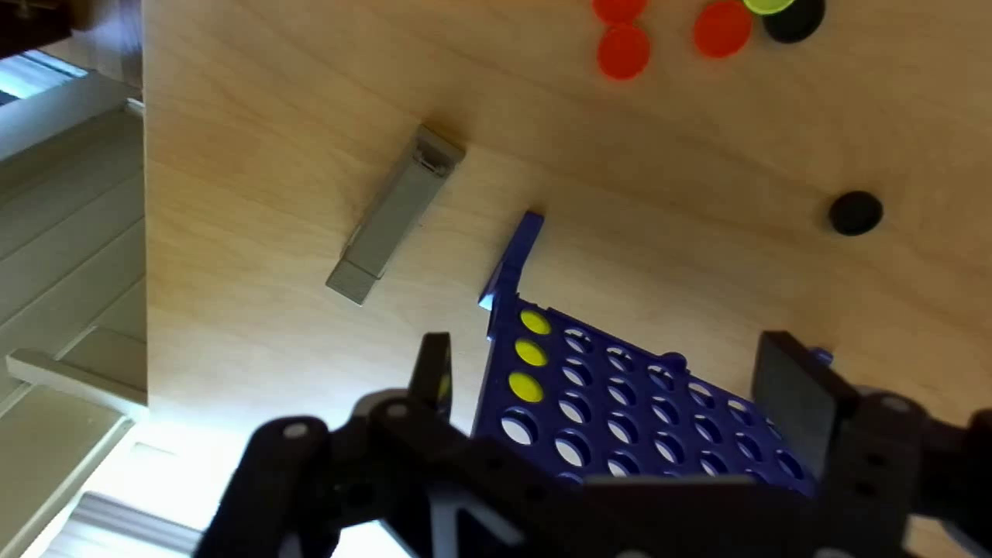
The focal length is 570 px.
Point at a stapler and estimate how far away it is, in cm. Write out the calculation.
Location: (394, 212)
Edges: (343, 294), (443, 138)
Size in pixels = sqrt((443 - 343)**2 + (294 - 138)**2) = 185 px
Real size ~ 13.5 cm
Depth = focal length * real size / size in pixels = 570 * 13.5 / 185 = 41.6 cm
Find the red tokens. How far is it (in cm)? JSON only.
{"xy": [624, 53], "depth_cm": 34.9}
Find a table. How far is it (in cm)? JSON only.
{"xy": [675, 177], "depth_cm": 39.5}
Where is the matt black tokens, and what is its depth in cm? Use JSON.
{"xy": [855, 212], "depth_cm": 38.5}
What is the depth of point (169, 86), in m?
0.409
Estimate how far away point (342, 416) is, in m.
0.610
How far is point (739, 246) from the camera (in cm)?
41.8
